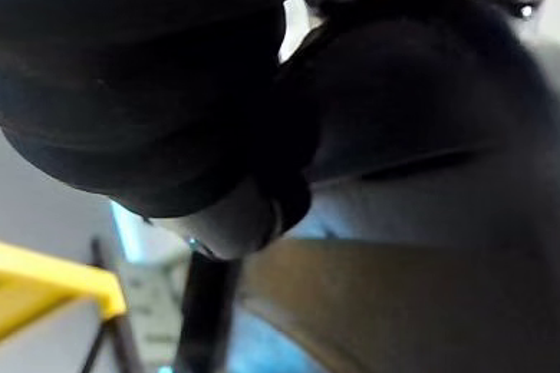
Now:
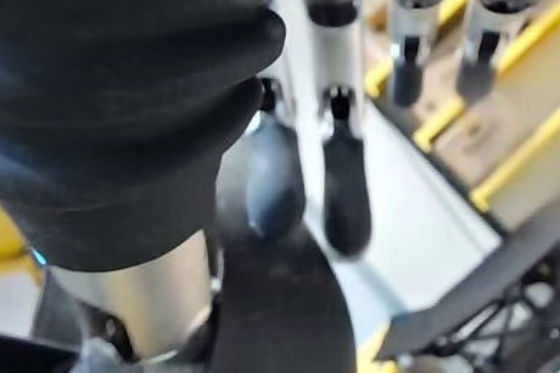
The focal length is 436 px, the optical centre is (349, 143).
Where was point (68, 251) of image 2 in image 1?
on the gripper
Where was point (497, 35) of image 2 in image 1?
moved
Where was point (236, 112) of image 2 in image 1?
on the gripper
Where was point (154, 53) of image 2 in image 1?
on the gripper
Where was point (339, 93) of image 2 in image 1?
moved
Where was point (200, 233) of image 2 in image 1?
on the gripper
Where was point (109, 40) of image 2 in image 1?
on the gripper
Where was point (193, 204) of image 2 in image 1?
on the gripper
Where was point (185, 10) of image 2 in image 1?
on the gripper
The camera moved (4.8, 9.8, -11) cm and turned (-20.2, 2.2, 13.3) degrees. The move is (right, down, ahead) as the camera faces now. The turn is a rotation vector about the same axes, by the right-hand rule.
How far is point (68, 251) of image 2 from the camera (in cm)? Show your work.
Same point in image 1: it moves with the camera, so can't triangulate
Estimated depth: about 7.4 cm
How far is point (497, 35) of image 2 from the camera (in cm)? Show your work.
Same point in image 1: it moved, so can't triangulate
Estimated depth: about 13.4 cm
